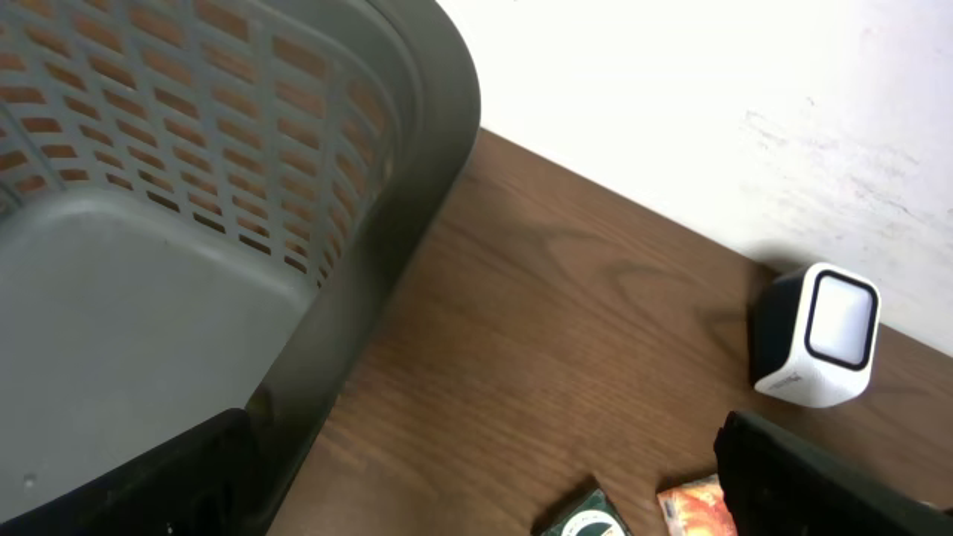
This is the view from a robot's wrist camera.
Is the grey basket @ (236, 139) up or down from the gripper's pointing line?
up
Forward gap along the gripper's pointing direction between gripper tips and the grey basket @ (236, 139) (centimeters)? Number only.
19
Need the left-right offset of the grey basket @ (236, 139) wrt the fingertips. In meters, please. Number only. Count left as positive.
0.13
